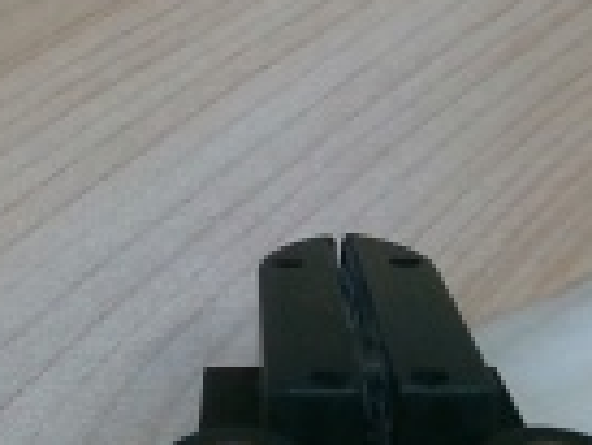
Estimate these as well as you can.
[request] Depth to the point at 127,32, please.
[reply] 14.5 cm
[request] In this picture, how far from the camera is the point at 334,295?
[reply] 9.7 cm
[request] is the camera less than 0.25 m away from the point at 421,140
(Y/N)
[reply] Y
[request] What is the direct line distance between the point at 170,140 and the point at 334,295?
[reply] 4.9 cm
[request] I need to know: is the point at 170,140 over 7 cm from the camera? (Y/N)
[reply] Y
